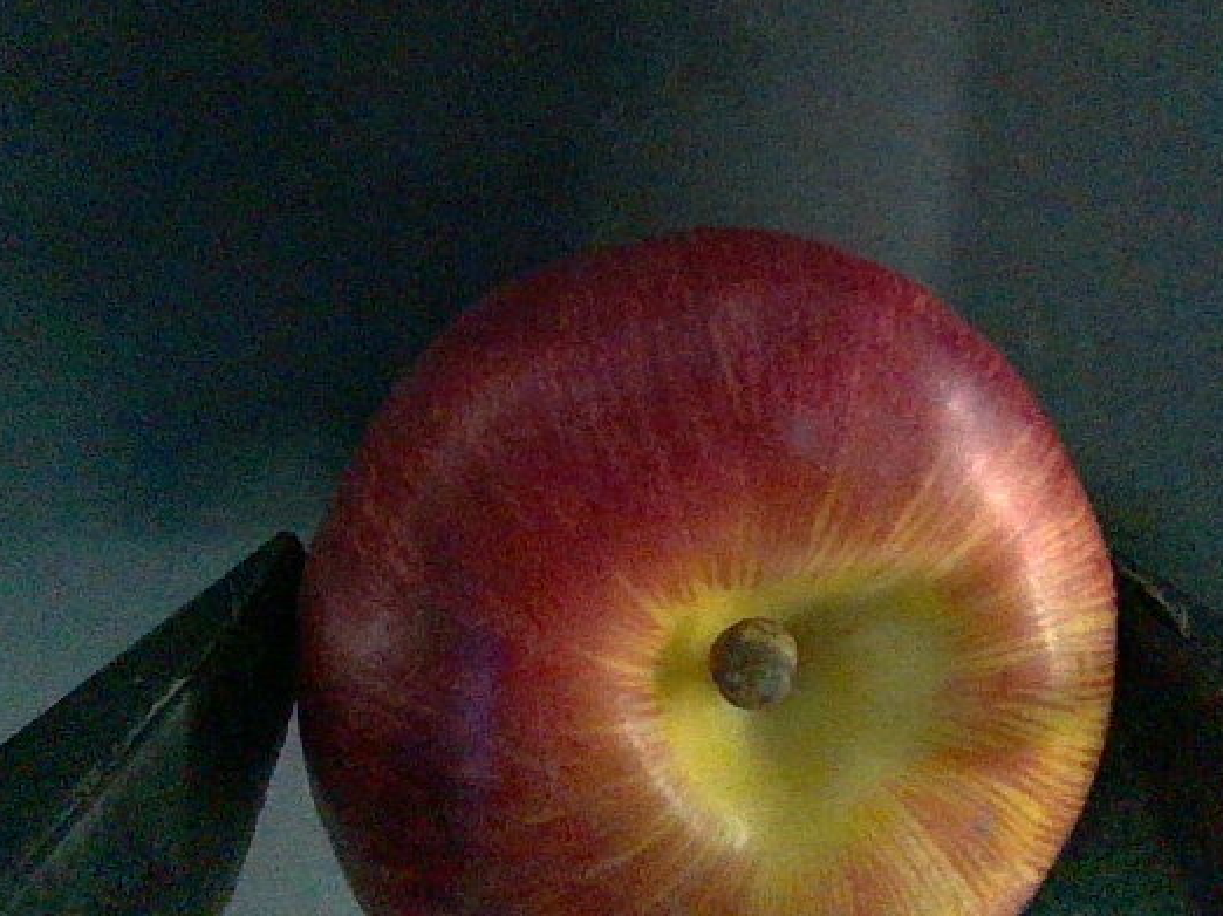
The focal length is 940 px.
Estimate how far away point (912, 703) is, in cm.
7.5
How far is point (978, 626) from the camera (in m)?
0.07
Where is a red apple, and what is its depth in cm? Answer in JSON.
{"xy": [708, 600], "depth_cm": 7.2}
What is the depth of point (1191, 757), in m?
0.08
